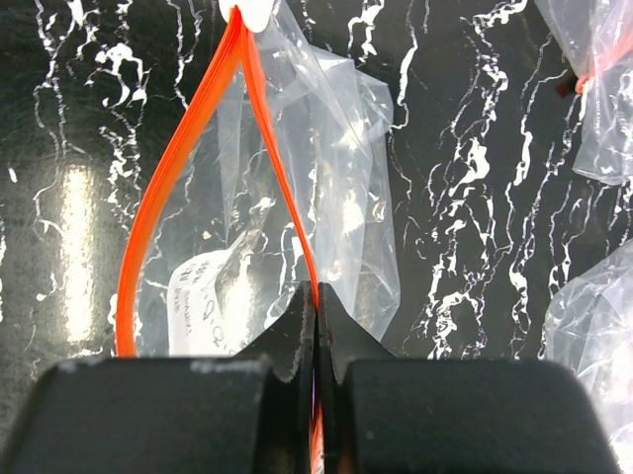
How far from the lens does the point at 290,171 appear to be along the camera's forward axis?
1.060ft

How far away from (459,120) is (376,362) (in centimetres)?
36.6

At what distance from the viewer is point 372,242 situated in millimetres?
362

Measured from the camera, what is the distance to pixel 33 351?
311mm

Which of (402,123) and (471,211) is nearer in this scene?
(402,123)

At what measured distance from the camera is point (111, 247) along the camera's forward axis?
308 mm

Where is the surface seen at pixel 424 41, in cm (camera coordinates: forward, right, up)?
(33.2, 9.0, 17.2)

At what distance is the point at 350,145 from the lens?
0.336 meters

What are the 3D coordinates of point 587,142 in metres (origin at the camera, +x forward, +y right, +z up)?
(0.393, 0.274, 0.101)

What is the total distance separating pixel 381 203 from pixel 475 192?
9.9 centimetres

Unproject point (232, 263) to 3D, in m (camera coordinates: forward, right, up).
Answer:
(0.335, -0.076, -0.019)

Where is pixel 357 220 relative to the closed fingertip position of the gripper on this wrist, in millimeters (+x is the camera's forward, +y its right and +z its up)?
(204, 35, 38)

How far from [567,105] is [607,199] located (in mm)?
121

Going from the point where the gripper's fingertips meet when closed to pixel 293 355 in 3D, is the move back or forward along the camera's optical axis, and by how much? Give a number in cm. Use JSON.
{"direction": "back", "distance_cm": 6.8}

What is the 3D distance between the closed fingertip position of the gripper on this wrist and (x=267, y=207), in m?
0.193

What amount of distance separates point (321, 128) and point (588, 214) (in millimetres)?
314

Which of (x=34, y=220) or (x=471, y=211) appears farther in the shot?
(x=471, y=211)

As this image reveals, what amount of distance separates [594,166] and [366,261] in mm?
264

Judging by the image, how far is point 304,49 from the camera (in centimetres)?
30.8

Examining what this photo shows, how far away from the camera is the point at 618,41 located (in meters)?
0.353

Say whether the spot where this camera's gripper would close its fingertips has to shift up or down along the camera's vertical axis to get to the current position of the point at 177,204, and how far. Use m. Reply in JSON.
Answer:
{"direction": "up", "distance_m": 0.049}

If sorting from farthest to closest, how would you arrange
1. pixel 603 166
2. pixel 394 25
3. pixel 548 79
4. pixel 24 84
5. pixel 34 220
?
pixel 603 166
pixel 548 79
pixel 394 25
pixel 34 220
pixel 24 84

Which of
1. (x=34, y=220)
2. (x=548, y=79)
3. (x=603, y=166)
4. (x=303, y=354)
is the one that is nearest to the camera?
(x=303, y=354)

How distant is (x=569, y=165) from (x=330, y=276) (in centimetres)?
27.6

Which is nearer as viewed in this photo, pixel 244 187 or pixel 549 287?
pixel 244 187

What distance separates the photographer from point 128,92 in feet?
0.938

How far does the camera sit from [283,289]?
35.2cm
